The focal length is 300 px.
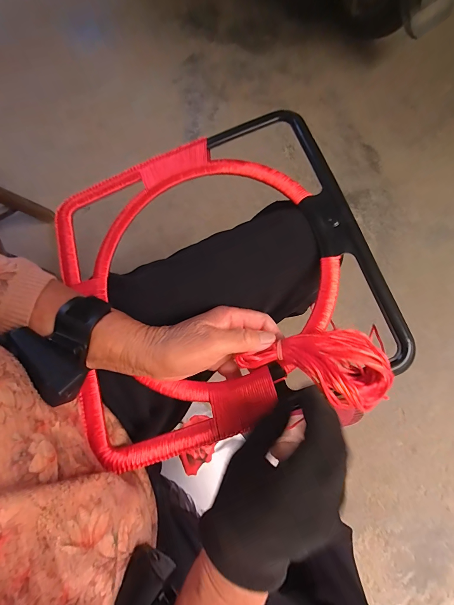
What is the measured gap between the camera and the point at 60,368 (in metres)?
0.239

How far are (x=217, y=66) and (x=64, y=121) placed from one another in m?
0.626

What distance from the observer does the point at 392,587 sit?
0.670 metres

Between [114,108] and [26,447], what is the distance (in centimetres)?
124.1

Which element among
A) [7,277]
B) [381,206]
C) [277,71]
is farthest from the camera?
[277,71]

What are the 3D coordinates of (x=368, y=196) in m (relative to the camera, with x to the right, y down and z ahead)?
(0.416, -0.314, 0.869)

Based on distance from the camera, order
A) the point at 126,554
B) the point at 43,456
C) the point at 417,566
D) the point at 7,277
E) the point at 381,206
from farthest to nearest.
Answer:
the point at 381,206, the point at 417,566, the point at 7,277, the point at 126,554, the point at 43,456

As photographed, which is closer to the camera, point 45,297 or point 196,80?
point 45,297

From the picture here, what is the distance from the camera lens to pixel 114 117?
1.100 metres

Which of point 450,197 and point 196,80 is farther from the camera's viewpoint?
point 196,80

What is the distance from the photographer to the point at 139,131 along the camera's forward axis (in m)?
1.103

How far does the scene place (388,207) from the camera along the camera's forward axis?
84.6 centimetres

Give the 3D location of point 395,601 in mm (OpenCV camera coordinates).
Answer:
(379, 672, 663)

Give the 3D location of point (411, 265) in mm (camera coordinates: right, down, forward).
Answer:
(534, -106, 855)

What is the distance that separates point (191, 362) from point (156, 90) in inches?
45.02

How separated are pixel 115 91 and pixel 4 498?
4.444 feet

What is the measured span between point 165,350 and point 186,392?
2.55 inches

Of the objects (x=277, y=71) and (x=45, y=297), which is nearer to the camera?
(x=45, y=297)

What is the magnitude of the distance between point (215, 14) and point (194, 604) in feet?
4.776

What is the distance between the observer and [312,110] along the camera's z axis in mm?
914

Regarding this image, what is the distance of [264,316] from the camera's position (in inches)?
11.77

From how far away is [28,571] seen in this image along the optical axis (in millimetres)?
172

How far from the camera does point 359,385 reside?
0.251m
